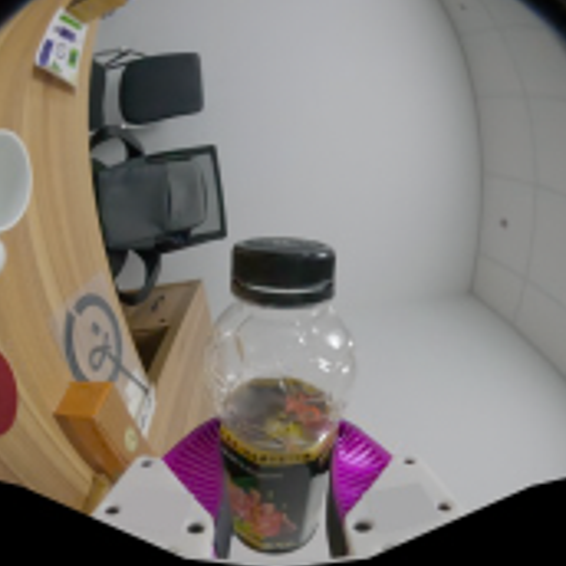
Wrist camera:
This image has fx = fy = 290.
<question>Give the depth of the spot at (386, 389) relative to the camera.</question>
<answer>118 cm.</answer>
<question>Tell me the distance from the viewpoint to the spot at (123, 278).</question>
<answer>155 cm.</answer>
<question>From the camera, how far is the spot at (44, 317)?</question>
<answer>26 cm.</answer>
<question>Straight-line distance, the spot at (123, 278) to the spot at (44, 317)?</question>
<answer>145 cm.</answer>
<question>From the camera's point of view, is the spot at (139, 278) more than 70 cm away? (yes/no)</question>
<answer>Yes.</answer>
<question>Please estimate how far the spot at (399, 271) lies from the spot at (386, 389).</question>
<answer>90 cm.</answer>
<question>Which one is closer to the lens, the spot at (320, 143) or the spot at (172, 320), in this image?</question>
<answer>The spot at (172, 320).</answer>
